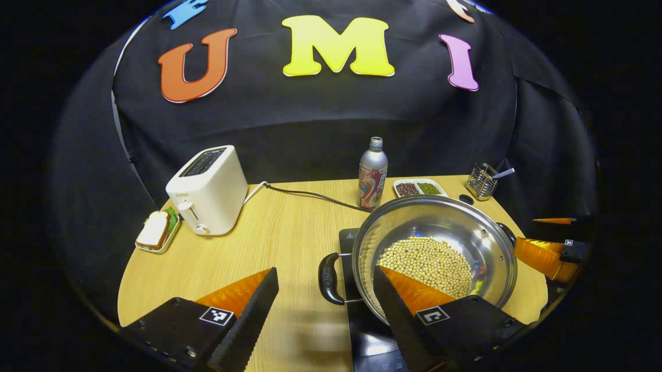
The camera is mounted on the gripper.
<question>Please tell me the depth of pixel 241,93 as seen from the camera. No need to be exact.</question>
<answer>about 0.44 metres</answer>
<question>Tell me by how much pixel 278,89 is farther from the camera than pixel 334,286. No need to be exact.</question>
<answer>about 0.27 metres</answer>
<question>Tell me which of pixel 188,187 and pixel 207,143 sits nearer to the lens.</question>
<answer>pixel 188,187</answer>
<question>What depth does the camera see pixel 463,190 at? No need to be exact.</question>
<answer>about 0.48 metres</answer>
